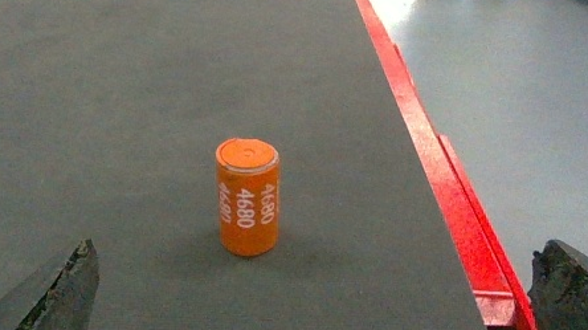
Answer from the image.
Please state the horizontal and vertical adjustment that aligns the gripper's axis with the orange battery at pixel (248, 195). 0.022m to the left, 0.151m down.
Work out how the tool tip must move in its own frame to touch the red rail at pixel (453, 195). 0.158m to the right, 0.209m down, 0.311m forward.
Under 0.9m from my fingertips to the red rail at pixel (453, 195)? Yes.
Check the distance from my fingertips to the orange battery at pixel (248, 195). 0.275m.
